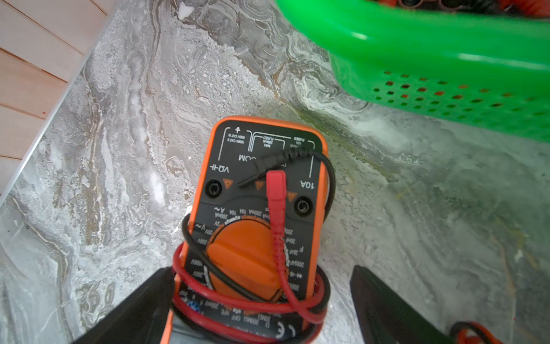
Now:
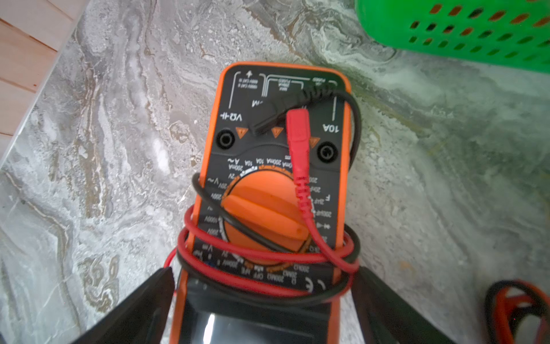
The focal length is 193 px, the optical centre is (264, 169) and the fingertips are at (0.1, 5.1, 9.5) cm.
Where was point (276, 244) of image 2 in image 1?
[252, 293]
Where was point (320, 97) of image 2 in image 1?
[298, 156]
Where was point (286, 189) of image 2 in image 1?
[264, 239]
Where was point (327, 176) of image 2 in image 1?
[302, 228]
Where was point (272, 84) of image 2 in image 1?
[257, 140]
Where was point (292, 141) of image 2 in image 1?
[270, 199]
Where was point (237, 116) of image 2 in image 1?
[224, 168]
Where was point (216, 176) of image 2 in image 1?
[203, 223]
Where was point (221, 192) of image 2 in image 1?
[207, 237]
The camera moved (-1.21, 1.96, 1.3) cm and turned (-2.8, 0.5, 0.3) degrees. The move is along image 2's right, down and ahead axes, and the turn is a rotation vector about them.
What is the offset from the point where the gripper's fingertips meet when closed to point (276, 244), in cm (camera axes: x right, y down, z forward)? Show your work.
In image 1: (252, 293)
Lens distortion: small, but non-square pixels can throw off triangulation
Depth ≈ 8.6 cm
Right of the camera ≈ 0.5 cm
Down from the camera ≈ 3.1 cm
Offset = (right, down, depth) - fingertips = (0.5, 3.1, 8.6) - (0.1, 5.1, 9.5) = (0.4, -2.0, -0.9) cm
Between the fingers? no
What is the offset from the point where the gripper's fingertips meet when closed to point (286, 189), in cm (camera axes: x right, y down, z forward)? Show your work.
In image 1: (264, 239)
Lens distortion: small, but non-square pixels can throw off triangulation
Depth ≈ 9.3 cm
Right of the camera = (x - centre x) * depth / focal length = (286 - 264) * 9.3 / 193 = 1.1 cm
Down from the camera = (y - centre y) * depth / focal length = (189 - 169) * 9.3 / 193 = 1.0 cm
Offset = (right, down, depth) - fingertips = (1.1, 1.0, 9.3) - (0.1, 5.1, 9.5) = (1.0, -4.1, -0.2) cm
Between the fingers? no
